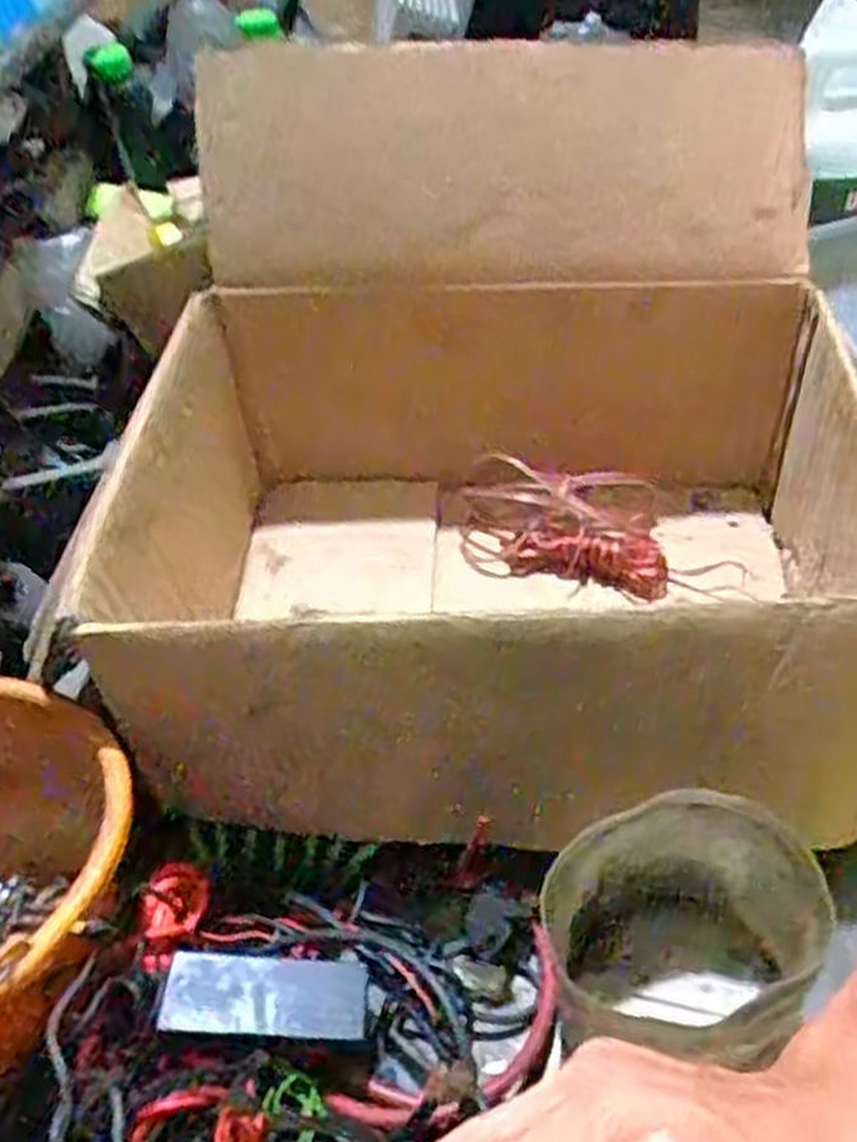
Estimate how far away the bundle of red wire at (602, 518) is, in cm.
86.1
